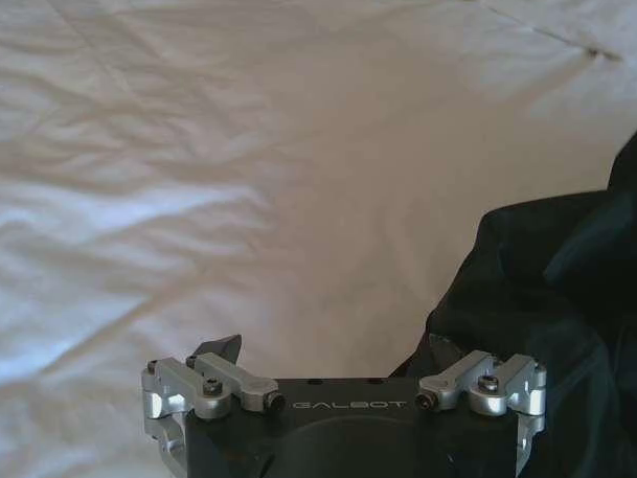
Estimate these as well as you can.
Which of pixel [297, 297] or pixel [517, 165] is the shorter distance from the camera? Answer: Pixel [297, 297] is nearer.
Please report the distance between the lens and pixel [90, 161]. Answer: Roughly 0.440 m from the viewpoint.
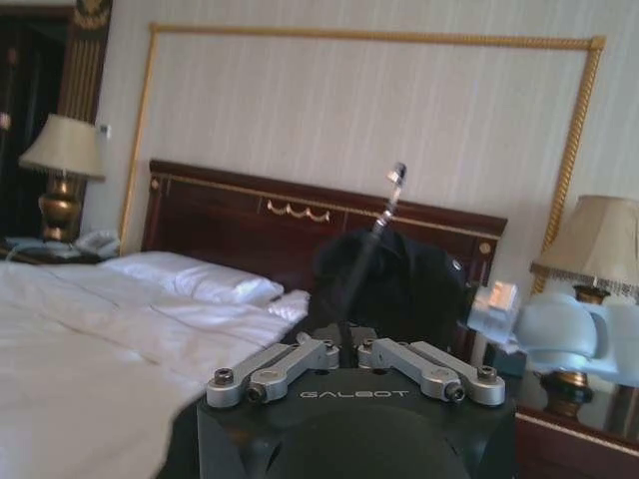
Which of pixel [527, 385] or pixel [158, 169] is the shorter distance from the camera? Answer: Pixel [527, 385] is nearer.
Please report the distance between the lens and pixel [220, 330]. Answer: Roughly 1.179 m from the viewpoint.
